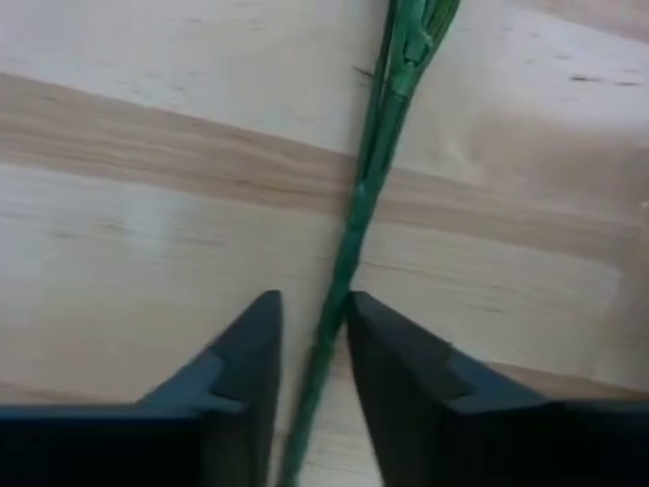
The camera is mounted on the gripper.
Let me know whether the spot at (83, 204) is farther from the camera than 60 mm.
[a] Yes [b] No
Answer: a
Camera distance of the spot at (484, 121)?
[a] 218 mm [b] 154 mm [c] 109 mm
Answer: c
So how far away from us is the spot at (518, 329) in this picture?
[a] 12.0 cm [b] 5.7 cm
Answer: a
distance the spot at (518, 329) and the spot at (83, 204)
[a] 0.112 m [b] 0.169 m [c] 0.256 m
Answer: a
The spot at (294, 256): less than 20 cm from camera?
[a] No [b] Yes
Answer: b
